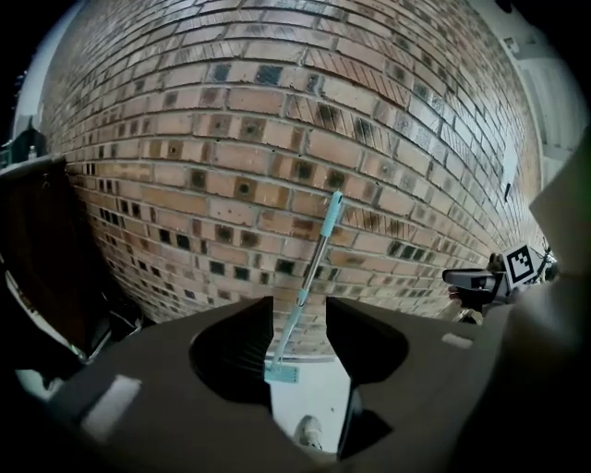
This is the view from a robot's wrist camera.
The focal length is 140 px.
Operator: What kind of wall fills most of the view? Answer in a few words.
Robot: A brick wall
Operator: In this image, is the spot at pixel <257, 177> over 600 millimetres away from the camera? (Y/N)
Robot: N.
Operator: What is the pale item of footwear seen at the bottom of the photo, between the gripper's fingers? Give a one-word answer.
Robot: Shoe
Operator: Please determine how far apart the spot at pixel <257, 177> and the spot at <313, 270> are. Use mm. Just the number.
Robot: 255
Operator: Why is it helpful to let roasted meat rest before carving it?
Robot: Resting lets the juices settle back through the meat, so less runs out when it is cut.
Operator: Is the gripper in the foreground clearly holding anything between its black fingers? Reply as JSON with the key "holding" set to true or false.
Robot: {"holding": false}
